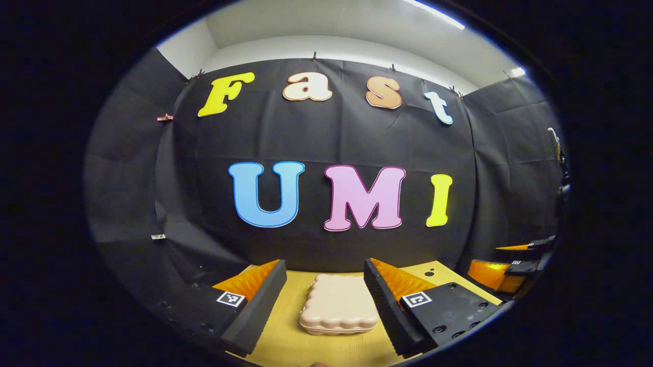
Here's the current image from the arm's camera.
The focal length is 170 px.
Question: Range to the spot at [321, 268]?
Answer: around 674 mm

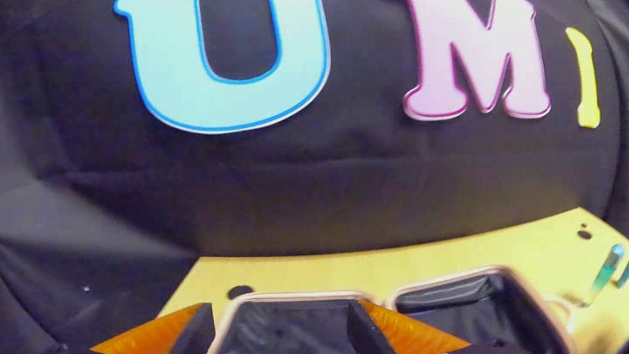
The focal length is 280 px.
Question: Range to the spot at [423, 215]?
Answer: around 497 mm

